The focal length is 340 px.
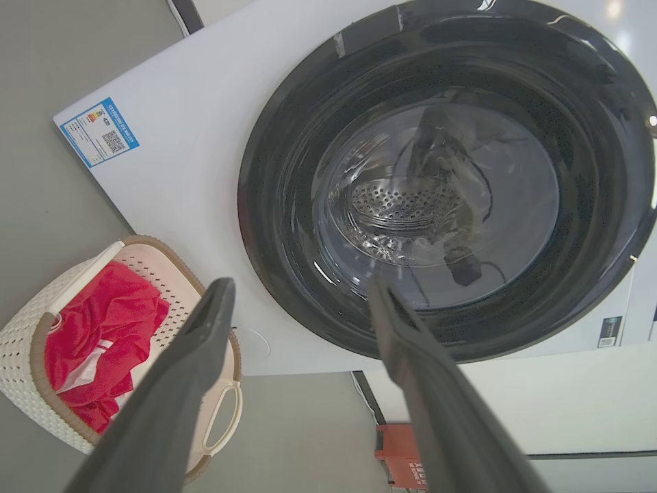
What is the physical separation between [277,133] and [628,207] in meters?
0.397

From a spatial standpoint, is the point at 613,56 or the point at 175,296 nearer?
the point at 613,56

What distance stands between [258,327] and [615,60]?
23.95 inches

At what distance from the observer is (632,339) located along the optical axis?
0.506m

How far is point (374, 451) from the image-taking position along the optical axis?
5.122 ft

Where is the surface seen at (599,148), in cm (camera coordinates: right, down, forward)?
(27.8, -10.1, 35.6)

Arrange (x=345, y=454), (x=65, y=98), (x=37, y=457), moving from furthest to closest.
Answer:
(x=345, y=454), (x=65, y=98), (x=37, y=457)

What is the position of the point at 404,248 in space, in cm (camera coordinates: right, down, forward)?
(11.5, 0.2, 53.0)

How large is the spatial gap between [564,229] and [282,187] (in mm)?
354

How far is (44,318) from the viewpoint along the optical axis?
29.6 cm

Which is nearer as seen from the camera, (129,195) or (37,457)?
(37,457)

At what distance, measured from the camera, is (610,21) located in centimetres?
29.4

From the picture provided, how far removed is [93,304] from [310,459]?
2.806ft

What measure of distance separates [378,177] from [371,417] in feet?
4.740

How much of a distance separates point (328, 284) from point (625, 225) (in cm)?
37.0

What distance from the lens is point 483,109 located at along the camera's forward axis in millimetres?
373

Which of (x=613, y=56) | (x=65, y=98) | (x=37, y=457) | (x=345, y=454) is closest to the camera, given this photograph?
(x=613, y=56)

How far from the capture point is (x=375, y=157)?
43.9cm

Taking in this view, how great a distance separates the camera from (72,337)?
38.0cm

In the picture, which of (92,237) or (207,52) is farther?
(92,237)

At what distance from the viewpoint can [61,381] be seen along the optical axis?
359 mm

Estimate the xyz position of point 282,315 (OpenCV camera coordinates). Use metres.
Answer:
(-0.083, 0.123, 0.602)

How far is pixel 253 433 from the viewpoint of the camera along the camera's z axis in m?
0.795
